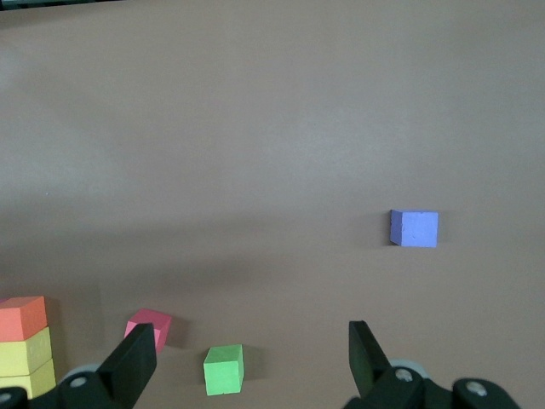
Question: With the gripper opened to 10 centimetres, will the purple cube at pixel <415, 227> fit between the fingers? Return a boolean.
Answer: true

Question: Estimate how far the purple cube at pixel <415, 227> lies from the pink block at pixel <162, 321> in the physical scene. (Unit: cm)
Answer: About 47.3 centimetres, straight-line.

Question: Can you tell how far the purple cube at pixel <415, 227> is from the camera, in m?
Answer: Estimated at 0.539 metres.

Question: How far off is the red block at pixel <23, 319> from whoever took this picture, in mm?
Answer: Roughly 574 millimetres.

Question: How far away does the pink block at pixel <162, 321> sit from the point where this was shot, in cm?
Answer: Maybe 59.8 centimetres.

